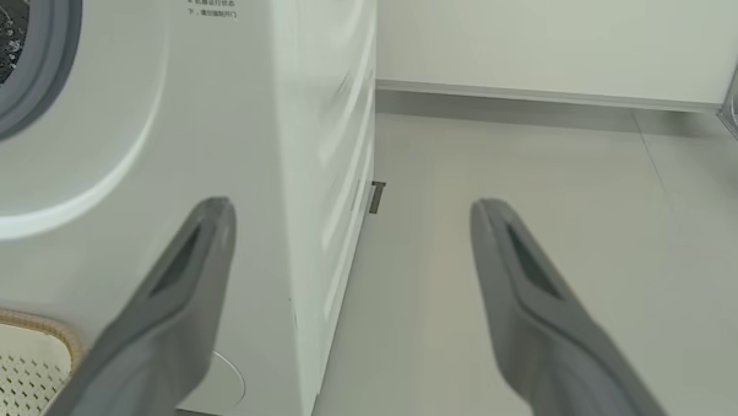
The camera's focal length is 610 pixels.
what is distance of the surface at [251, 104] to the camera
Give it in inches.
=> 14.8
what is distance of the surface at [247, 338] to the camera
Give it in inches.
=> 20.0
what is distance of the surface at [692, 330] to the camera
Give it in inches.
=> 29.1
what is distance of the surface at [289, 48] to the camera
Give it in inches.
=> 15.1
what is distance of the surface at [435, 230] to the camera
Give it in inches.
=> 35.4
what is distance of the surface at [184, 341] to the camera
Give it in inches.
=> 3.3
